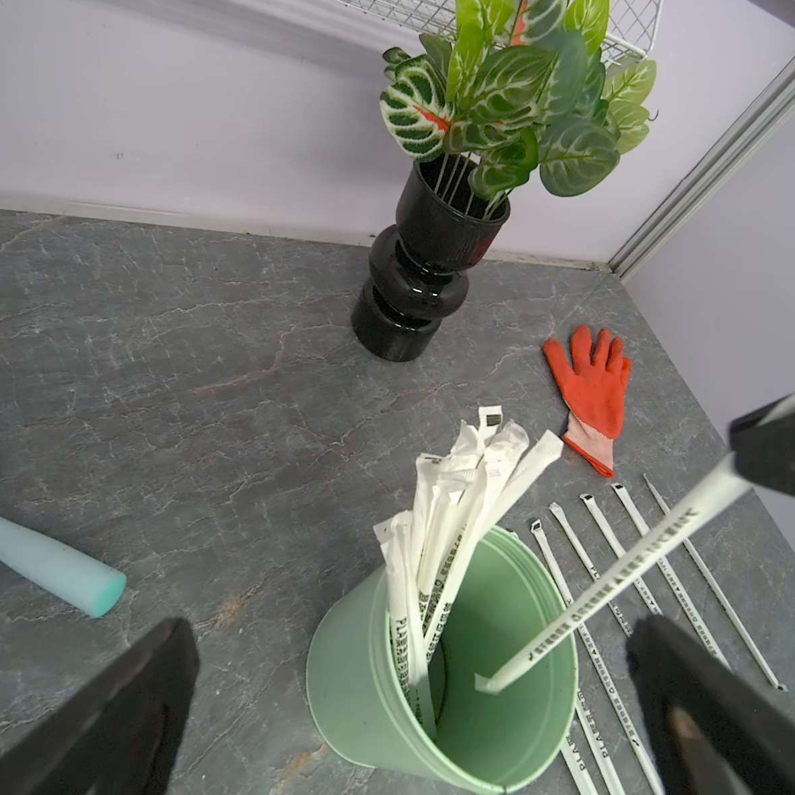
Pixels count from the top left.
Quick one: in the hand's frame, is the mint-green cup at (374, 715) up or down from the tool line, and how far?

The gripper should go 130 mm down.

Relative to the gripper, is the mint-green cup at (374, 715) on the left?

yes

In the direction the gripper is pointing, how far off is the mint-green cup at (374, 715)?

The mint-green cup at (374, 715) is 59 mm ahead.

